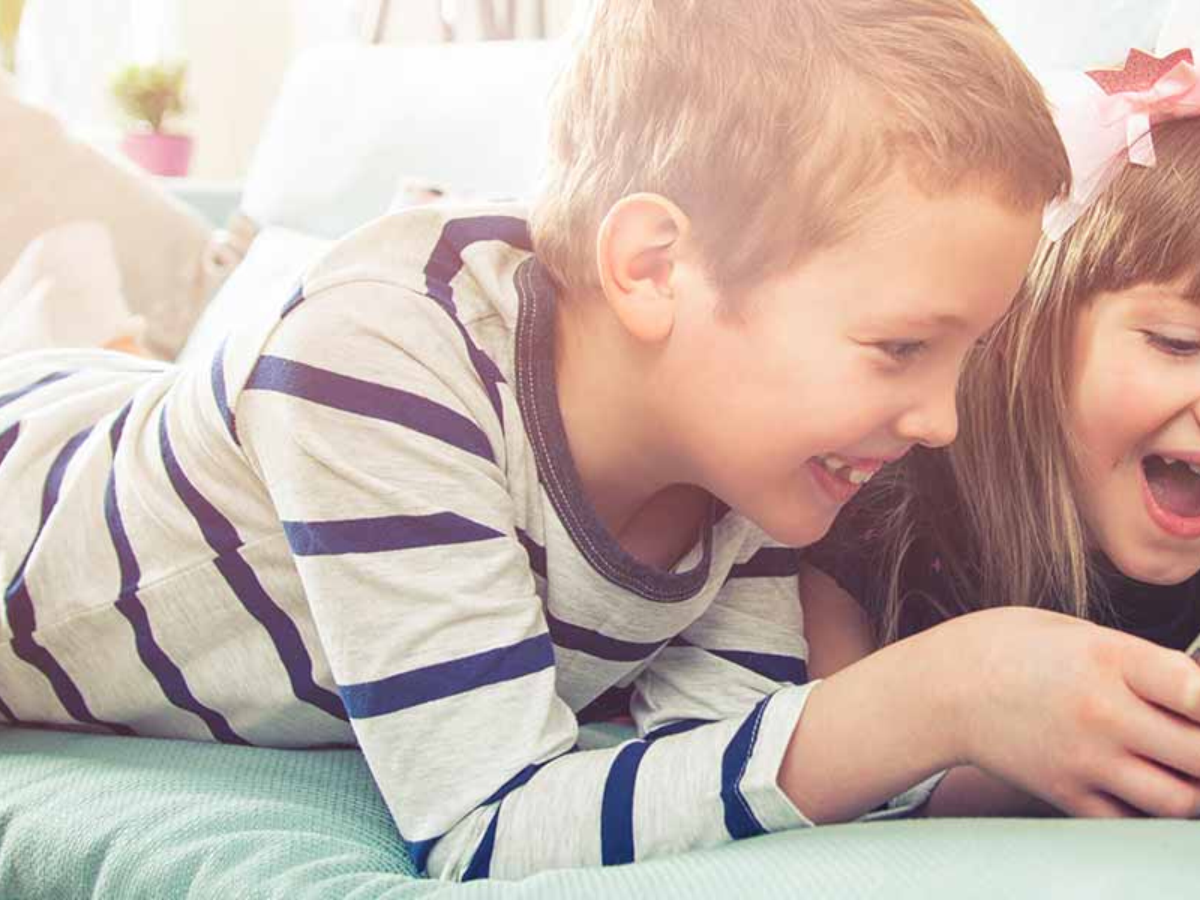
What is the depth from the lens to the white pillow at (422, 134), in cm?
199.5
